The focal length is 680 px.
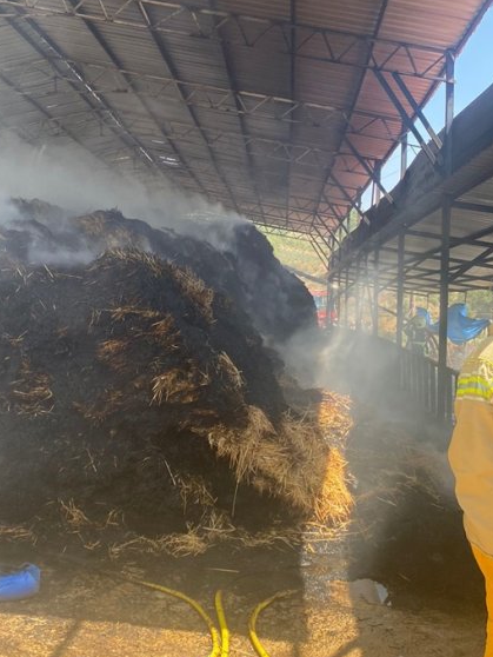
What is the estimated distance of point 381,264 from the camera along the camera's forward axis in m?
23.3

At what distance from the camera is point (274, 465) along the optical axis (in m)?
6.68

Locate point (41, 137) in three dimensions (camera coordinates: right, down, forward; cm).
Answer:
(-628, -585, 2045)

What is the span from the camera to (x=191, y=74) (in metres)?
14.9

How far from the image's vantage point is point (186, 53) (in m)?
13.5

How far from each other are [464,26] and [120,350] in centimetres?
712

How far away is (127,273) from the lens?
705 cm

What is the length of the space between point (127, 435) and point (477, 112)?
6136 mm

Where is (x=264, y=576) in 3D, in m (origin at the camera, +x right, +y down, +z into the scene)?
(0.14, 2.05, 5.67)

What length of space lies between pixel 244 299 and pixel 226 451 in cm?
950

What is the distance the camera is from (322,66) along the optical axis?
1240 cm

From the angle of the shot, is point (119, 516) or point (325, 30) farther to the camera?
point (325, 30)

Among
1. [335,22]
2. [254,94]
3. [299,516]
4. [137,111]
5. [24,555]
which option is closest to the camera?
[24,555]

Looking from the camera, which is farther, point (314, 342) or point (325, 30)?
point (314, 342)

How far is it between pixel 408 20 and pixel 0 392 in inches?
308

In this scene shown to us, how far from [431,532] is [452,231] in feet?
28.0

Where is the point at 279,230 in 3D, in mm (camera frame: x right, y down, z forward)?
(1829, -5677, 39954)

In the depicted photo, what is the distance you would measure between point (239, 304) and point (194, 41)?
206 inches

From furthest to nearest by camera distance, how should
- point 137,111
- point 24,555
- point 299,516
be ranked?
1. point 137,111
2. point 299,516
3. point 24,555

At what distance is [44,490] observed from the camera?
20.8ft

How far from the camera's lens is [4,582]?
5016 millimetres

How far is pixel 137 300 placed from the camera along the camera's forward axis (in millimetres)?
6829

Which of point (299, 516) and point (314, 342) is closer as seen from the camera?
point (299, 516)
